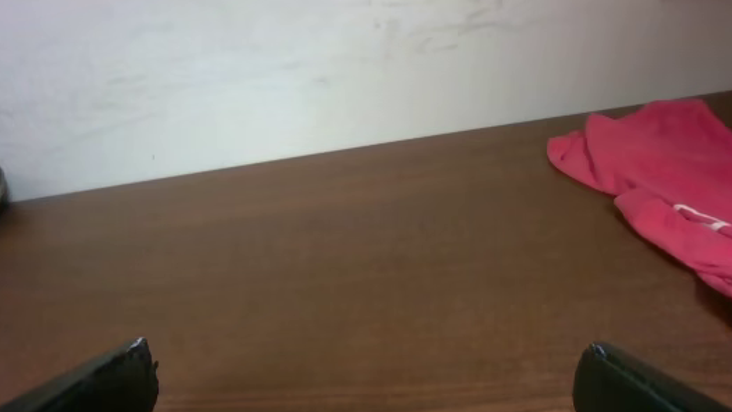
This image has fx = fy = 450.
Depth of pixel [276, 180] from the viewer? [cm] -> It's roughly 58.6 centimeters from the lens.
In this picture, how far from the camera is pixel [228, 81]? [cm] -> It's about 58.7 centimeters away.
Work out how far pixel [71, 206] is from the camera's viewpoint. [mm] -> Roughly 633 millimeters.
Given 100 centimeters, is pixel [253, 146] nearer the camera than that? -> Yes.
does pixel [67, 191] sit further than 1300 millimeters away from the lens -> No.
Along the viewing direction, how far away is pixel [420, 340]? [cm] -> Depth: 31.8 centimeters.
